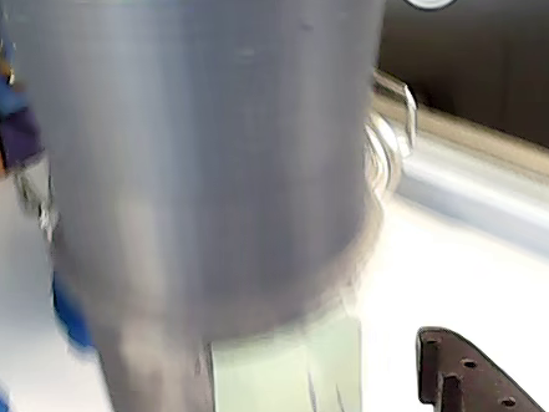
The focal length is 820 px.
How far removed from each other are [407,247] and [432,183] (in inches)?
0.98

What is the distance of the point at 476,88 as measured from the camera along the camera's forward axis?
1.798ft

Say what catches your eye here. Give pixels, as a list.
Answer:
- salt (196, 142)

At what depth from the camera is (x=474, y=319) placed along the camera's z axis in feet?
0.738

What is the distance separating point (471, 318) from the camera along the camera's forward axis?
0.226 meters

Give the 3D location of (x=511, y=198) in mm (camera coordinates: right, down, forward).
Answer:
(75, -2, 253)

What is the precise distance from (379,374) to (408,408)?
1.4 centimetres

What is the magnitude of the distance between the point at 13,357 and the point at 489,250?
144mm

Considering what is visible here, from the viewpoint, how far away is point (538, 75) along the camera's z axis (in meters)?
0.515

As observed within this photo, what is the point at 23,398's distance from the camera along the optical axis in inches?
8.41

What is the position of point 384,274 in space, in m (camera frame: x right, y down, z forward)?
(0.033, 0.021, 0.245)

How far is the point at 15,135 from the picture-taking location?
12.13 inches

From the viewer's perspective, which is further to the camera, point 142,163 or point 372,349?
point 372,349

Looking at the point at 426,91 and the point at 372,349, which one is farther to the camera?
the point at 426,91

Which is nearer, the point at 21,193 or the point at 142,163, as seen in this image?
the point at 142,163

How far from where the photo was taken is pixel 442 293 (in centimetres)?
23.5

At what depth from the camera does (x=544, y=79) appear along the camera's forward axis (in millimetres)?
513

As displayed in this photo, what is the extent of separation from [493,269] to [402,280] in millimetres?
28
